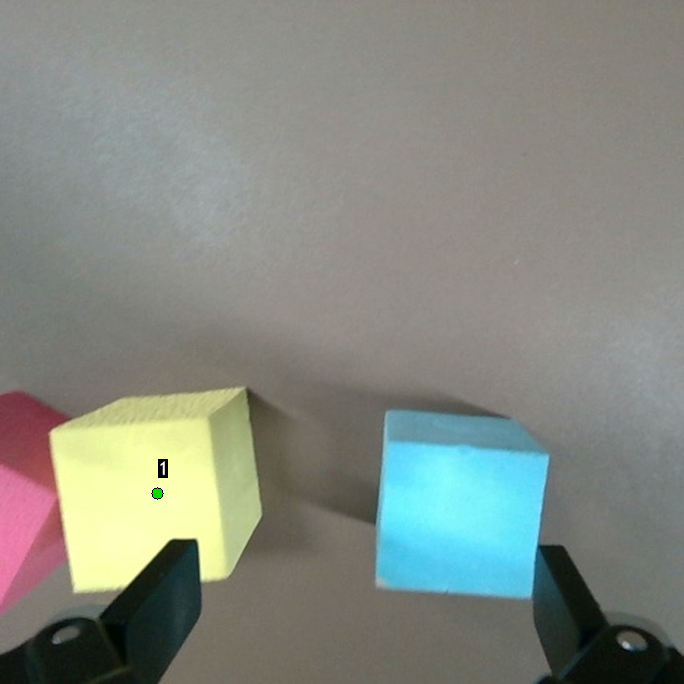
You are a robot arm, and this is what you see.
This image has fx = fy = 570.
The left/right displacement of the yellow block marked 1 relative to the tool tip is 3.2 inches to the left.
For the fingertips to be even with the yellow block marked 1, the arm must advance 1.9 inches.
